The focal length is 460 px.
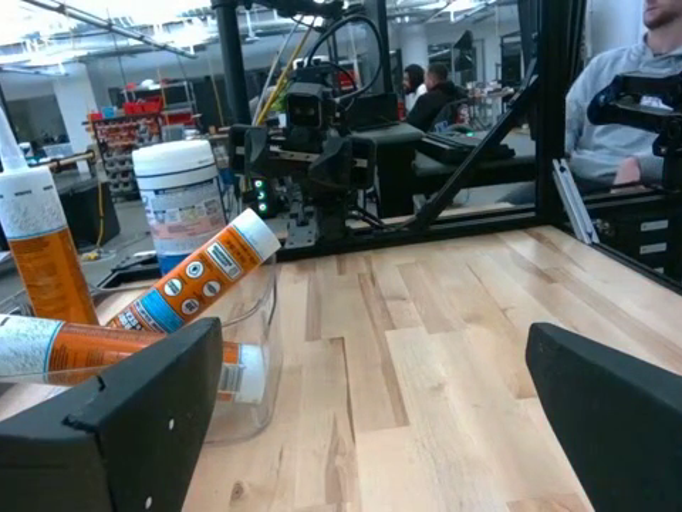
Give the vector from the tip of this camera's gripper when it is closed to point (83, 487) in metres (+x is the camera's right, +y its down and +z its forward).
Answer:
(-0.042, 0.008, -0.054)

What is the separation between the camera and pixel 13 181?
1.224ft

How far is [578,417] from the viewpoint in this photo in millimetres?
88

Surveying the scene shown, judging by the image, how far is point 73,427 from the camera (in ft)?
0.192

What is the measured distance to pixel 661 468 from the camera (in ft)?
0.228

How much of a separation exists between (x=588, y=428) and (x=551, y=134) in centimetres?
70.4

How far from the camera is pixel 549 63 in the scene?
668 mm

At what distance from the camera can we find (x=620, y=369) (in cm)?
8.0

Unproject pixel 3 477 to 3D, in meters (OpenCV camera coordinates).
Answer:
(-0.033, 0.022, 0.044)

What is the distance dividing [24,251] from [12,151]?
0.268 feet

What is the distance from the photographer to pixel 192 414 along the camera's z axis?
0.087 metres

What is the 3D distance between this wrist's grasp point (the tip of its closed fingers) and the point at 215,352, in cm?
3.8

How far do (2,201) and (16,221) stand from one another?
0.019m

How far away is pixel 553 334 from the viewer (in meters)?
0.097

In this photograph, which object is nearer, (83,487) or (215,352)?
(83,487)

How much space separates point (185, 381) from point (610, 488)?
78mm

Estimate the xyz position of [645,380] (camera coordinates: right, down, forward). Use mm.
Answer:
(51, 21, 76)

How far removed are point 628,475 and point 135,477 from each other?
7.9 cm

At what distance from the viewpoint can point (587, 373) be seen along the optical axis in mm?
86

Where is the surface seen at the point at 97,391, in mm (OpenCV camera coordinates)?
(-36, 20, 68)
